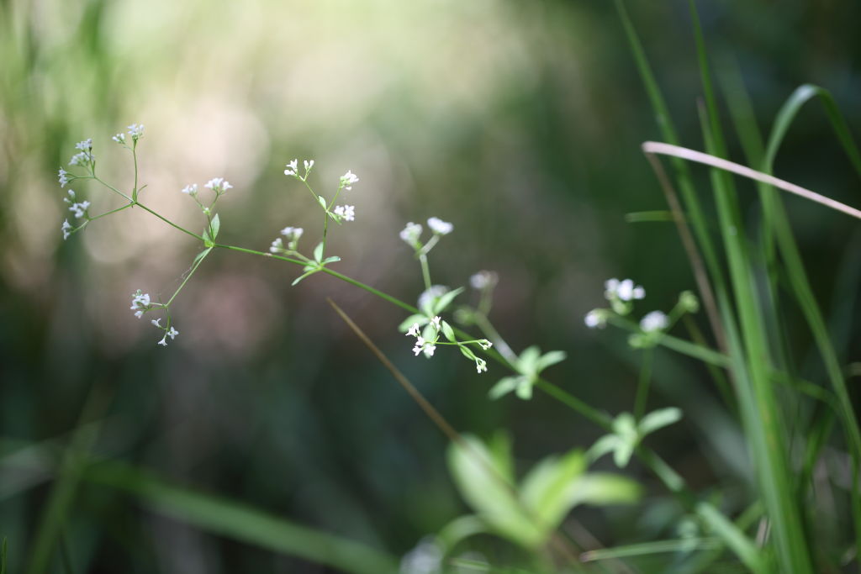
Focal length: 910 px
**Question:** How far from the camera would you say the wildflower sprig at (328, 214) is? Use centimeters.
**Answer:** 20.4 cm

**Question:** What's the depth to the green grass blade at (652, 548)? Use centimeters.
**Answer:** 23.5 cm

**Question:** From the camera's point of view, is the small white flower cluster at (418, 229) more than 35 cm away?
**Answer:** No

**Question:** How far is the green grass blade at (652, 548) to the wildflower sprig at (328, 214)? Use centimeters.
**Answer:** 12.1 cm

